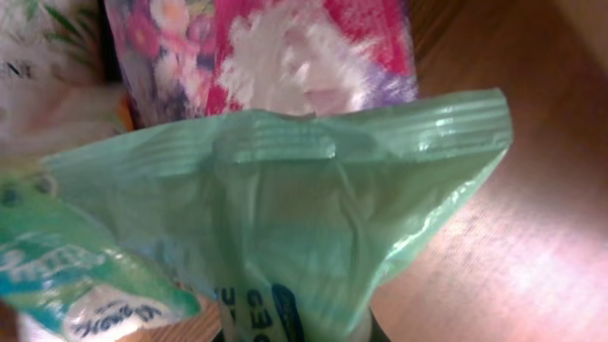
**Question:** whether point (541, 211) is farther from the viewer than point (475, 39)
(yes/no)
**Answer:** yes

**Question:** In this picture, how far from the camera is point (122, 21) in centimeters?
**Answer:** 11.4cm

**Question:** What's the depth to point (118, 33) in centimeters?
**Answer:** 11.5cm

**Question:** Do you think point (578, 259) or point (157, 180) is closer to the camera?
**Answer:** point (157, 180)

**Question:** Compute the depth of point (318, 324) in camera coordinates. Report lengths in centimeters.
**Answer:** 6.1cm

